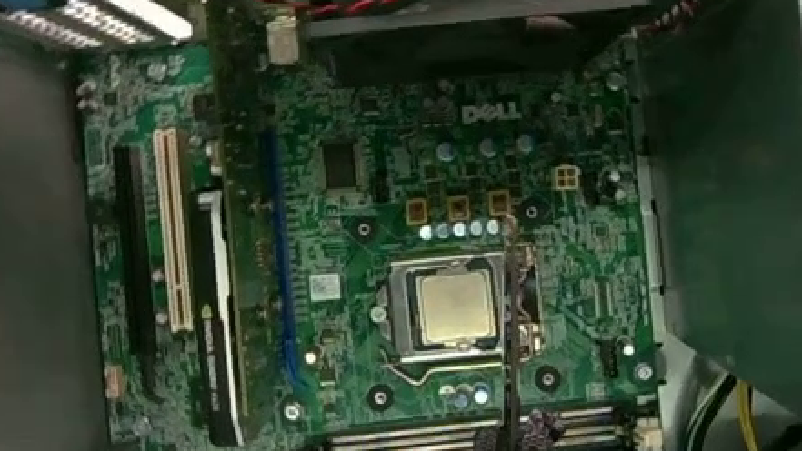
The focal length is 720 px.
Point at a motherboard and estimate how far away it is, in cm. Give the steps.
Location: (322, 248)
Endpoints: (98, 306), (644, 262)
Size in the image = sqrt((644 - 98)^2 + (306 - 262)^2) = 548 px
True size ≈ 24.2 cm
Depth = focal length * true size / size in the image = 720 * 24.2 / 548 = 31.8 cm
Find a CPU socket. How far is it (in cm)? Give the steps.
Location: (444, 297)
Endpoints: (444, 258), (452, 359)
Size in the image = sqrt((452 - 444)^2 + (359 - 258)^2) = 101 px
True size ≈ 4.5 cm
Depth = focal length * true size / size in the image = 720 * 4.5 / 101 = 32.1 cm
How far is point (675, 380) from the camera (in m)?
0.335
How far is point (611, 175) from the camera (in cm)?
32.0
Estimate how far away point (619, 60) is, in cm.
32.8
